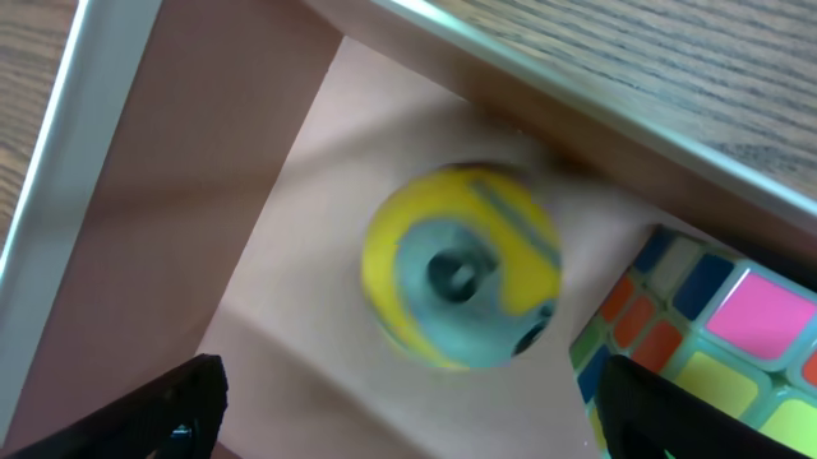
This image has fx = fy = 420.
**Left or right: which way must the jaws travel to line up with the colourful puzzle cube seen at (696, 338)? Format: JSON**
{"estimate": "right"}

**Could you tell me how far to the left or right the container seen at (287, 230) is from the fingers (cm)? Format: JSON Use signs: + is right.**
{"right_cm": -4.9}

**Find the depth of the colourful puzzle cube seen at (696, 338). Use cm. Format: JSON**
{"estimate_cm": 8.7}

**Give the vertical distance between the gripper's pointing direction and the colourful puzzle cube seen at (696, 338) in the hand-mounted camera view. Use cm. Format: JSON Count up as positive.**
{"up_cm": 1.3}

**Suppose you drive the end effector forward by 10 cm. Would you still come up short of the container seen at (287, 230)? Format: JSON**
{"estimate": false}

